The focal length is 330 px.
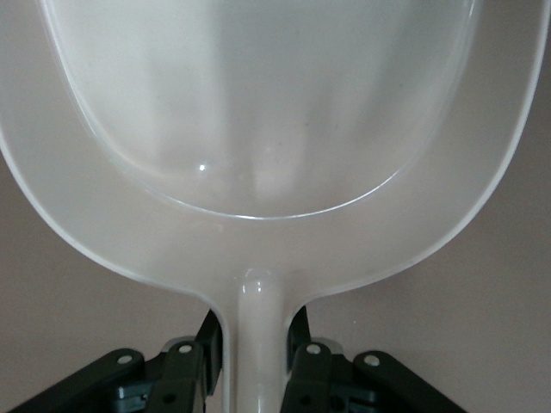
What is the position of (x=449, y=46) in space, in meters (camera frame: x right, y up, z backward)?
(0.078, 0.075, -0.151)

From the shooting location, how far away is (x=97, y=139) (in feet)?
0.52

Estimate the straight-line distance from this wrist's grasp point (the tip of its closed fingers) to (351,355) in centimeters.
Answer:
9.2

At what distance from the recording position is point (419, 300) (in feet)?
0.69

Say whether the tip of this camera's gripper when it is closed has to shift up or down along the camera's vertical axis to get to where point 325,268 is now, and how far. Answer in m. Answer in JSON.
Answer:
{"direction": "up", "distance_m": 0.036}

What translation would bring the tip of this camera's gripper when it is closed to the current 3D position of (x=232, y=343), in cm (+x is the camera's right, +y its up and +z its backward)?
(-0.8, 0.8, 2.9)

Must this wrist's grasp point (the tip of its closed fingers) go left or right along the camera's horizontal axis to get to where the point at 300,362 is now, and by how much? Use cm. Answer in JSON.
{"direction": "right", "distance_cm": 1.8}

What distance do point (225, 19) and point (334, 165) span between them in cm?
8.4

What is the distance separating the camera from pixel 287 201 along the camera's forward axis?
176 millimetres

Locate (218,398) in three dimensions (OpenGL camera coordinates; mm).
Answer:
(-42, -134, -234)

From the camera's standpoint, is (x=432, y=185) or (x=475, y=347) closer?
(x=432, y=185)

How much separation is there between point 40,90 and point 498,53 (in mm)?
194

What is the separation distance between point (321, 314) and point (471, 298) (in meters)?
0.10

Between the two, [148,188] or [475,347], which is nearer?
[148,188]

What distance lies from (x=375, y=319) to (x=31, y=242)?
21.9cm

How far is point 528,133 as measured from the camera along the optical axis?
0.18m

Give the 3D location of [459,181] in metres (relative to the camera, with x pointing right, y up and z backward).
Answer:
(0.079, 0.012, -0.145)

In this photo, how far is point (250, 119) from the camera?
0.16m

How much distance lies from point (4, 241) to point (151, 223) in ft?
0.37

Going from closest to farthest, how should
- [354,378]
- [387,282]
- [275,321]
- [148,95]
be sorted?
[354,378], [275,321], [148,95], [387,282]

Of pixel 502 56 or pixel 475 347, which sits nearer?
pixel 502 56

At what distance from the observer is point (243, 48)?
0.15 metres

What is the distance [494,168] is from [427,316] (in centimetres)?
11.6

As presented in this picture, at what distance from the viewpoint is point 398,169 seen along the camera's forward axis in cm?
16.9

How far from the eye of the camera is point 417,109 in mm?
161

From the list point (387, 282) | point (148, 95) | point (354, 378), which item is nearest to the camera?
point (354, 378)

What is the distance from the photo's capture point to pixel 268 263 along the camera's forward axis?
0.513ft
